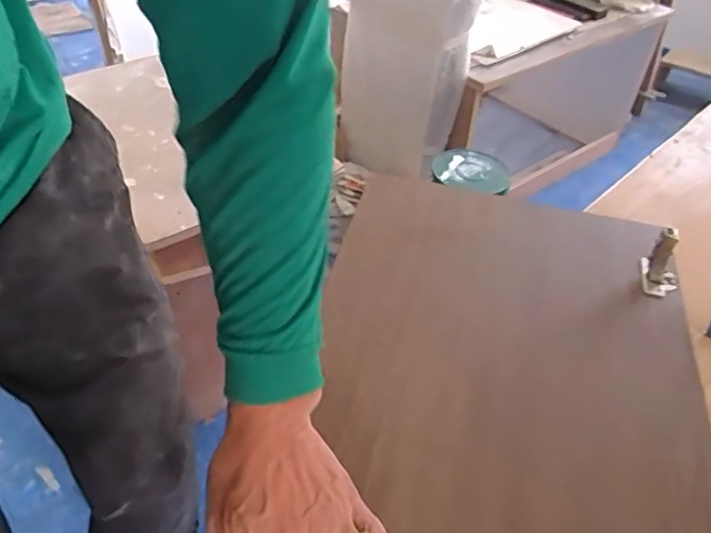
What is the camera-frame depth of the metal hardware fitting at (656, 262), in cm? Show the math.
Edge pixels: (663, 228), (662, 297)
Physical size across the view ≈ 7.9 cm
Size in pixels = √((663 − 662)² + (297 − 228)²) = 69 px
Focal length ≈ 580 px
Distance from the camera = focal length × physical size ÷ size in pixels = 580 × 7.9 ÷ 69 = 66.4 cm
